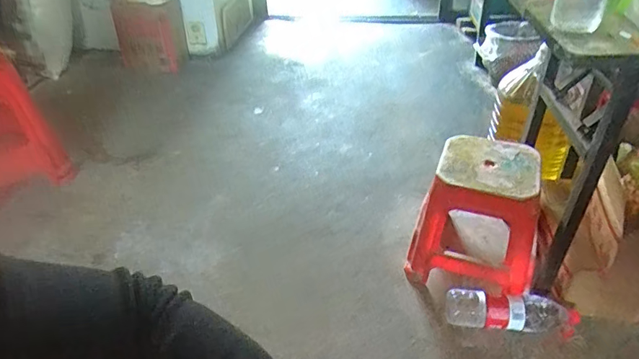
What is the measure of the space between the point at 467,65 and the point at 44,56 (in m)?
2.169

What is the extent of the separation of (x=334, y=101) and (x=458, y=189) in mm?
1096

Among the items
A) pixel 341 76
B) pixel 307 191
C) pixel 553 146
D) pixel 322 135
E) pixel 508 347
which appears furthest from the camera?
pixel 341 76

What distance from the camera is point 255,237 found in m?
1.486

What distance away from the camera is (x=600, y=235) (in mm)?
1145

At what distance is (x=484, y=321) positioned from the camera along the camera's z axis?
118.9 centimetres

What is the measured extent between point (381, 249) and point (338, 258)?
13.3 cm

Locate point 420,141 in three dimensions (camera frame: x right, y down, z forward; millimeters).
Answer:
(408, -152, 1906)

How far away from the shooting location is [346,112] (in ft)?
6.953

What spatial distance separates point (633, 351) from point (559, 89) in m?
0.655

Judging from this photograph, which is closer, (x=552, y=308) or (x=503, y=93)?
(x=552, y=308)

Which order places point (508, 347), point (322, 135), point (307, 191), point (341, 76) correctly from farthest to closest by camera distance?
1. point (341, 76)
2. point (322, 135)
3. point (307, 191)
4. point (508, 347)

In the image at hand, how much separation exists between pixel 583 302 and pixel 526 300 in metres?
0.142

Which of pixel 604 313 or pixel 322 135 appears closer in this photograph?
pixel 604 313

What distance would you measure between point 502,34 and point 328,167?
111.6cm

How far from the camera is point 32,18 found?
6.722ft

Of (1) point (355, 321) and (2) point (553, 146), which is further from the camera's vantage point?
(2) point (553, 146)

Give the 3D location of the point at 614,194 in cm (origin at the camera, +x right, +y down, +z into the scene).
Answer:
(68.5, 3.4, 109.8)

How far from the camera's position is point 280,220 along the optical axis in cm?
156.2

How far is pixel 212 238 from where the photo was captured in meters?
1.458

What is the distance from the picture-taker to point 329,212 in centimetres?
157.3

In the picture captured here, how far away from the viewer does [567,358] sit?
112.6cm

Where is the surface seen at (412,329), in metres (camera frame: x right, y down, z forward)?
(0.241, 0.388, 1.223)
